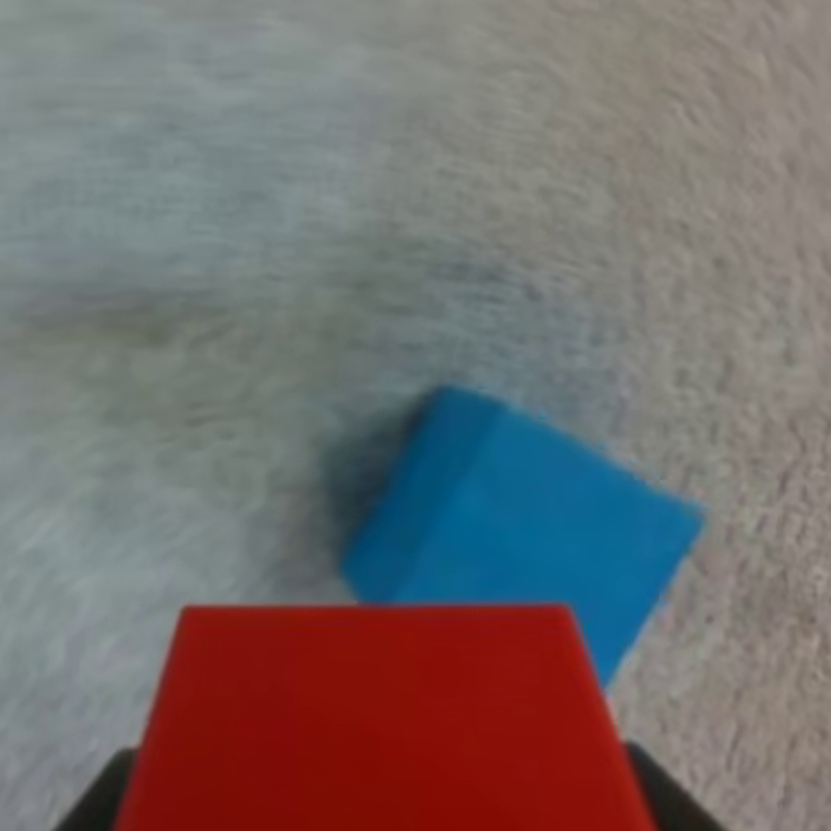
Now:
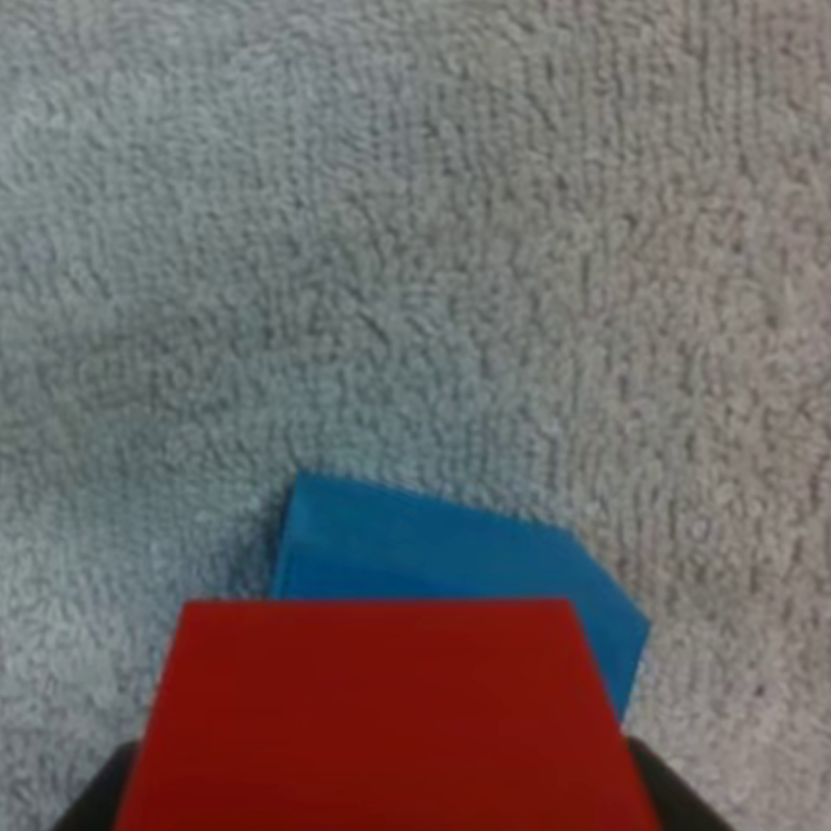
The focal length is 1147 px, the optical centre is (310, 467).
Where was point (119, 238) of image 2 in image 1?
[387, 160]
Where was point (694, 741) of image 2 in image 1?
[652, 646]
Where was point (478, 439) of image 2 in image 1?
[579, 380]
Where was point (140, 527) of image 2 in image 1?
[327, 376]
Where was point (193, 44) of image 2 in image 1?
[483, 43]
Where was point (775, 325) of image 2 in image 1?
[790, 359]
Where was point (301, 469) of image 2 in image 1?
[453, 366]
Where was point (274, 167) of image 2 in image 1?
[508, 144]
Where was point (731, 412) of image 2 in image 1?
[746, 412]
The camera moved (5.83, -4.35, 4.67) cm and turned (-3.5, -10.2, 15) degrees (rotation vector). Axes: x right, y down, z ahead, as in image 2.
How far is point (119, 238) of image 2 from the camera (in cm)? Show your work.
Match in image 1: (387, 160)
Lens distortion: small
With the camera's turn undone = (387, 160) rotated by (3.5, 10.2, -15) degrees = (502, 39)
Shift in x = 502 - 119 = 383 px
Pixels from centre = 502 - 310 = 192 px
Depth = (focal length · move right - pixels from centre · move ahead) / shift = (1147 · 5.83 - 192 · 4.67) / 383 = (6687.01 - 896.64) / 383 = 5790.37 / 383 = 15.1 cm
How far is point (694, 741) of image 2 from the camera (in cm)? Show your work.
Match in image 1: (652, 646)
Lens distortion: small
With the camera's turn undone = (652, 646) rotated by (3.5, 10.2, -15) degrees = (914, 457)
Shift in y = 457 - 741 = -284 px
Pixels from centre = 457 - 467 = -10 px
Depth = (focal length · move down - pixels from centre · move ahead) / shift = (1147 · (-4.35) - (-10) · 4.67) / (-284) = (-4989.45 - (-46.7)) / (-284) = -4942.75 / (-284) = 17.4 cm
